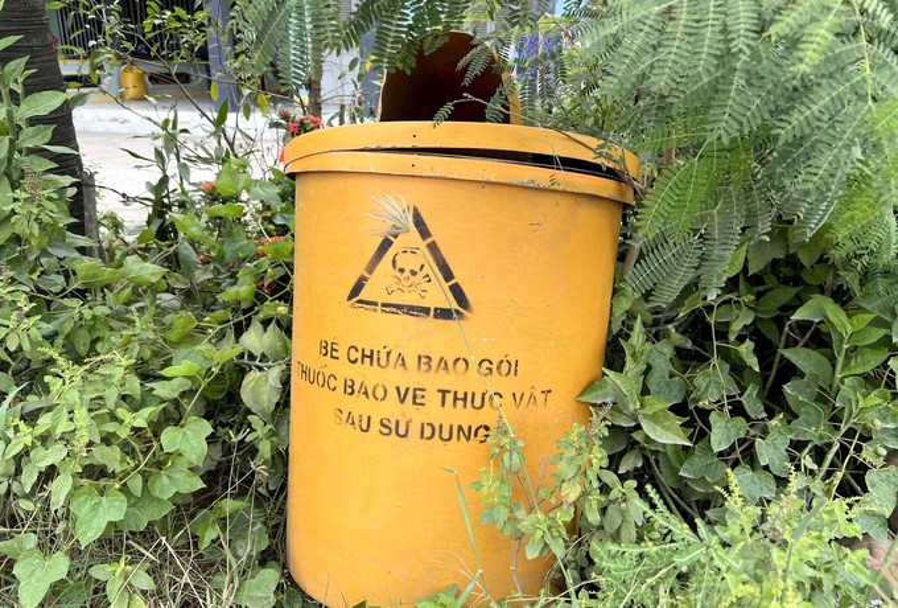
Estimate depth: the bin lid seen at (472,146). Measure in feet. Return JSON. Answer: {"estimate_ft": 4.8}
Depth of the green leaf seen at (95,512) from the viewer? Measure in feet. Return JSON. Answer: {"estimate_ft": 5.1}
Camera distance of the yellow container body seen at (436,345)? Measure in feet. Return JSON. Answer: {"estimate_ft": 4.9}
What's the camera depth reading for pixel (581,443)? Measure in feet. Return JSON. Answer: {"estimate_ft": 5.0}
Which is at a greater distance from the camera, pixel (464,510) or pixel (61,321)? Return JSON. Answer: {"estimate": "pixel (61,321)"}
